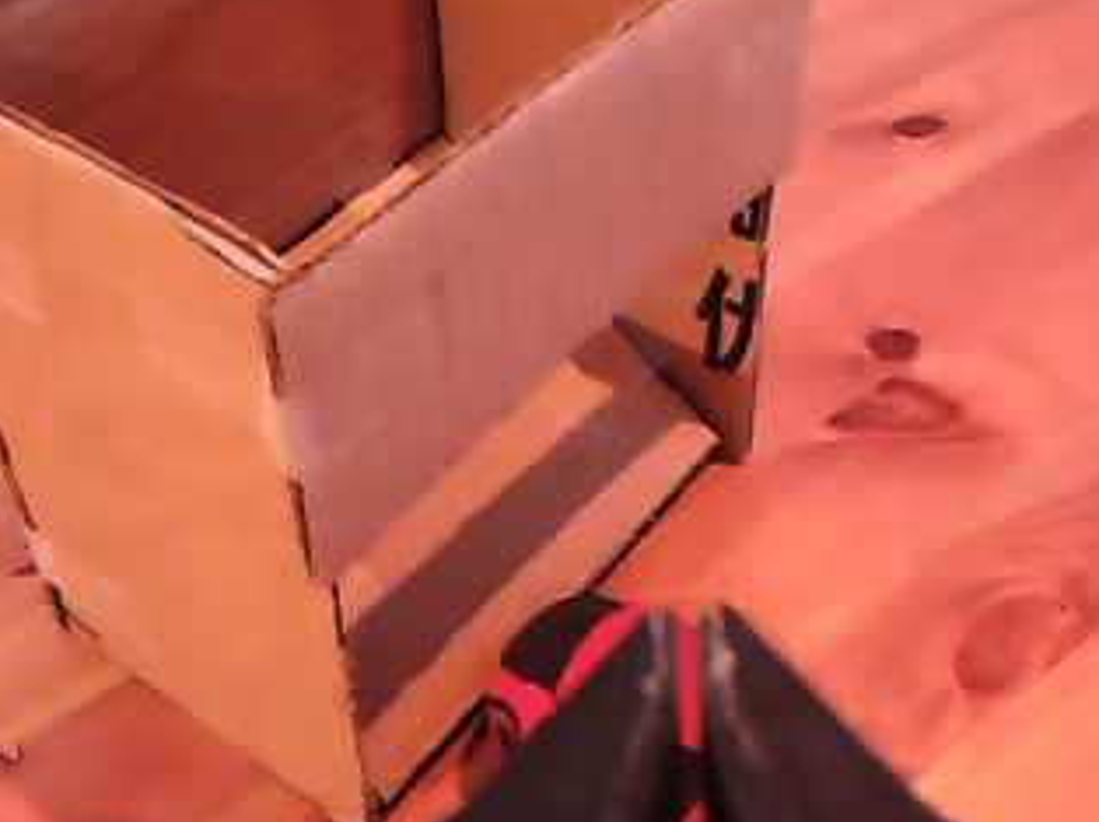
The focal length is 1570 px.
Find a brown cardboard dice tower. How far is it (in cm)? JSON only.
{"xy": [337, 166], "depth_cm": 40.2}
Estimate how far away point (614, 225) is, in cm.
30.1
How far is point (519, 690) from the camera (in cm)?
34.8
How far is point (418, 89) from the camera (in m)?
0.411
